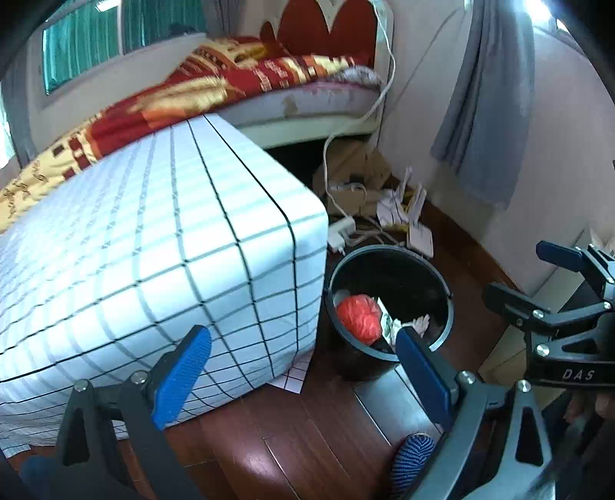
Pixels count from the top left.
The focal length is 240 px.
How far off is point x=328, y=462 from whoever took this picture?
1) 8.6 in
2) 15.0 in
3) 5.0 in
2
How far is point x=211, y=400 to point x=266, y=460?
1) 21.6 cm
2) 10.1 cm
1
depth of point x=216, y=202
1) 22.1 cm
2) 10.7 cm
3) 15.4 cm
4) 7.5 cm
1
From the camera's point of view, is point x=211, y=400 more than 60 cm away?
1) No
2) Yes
1
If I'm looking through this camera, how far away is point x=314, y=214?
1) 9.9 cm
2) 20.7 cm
2
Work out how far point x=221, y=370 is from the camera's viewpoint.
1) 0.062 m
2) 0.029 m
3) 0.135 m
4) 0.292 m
4
